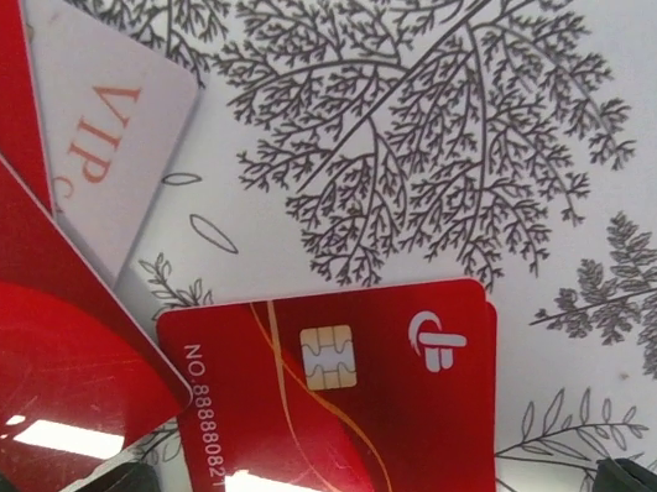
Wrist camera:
- After rotating the image 180 degrees, would the red chip card at (338, 445) be shown higher than the pale VIP card at (109, 136)?
- Yes
- Was the camera aimed too far left to have the pale VIP card at (109, 136) centred?
- No
- Drag the pale VIP card at (109, 136) horizontally toward the nearest side edge of the frame. Which of its sides is at the back, right or left?
- Right
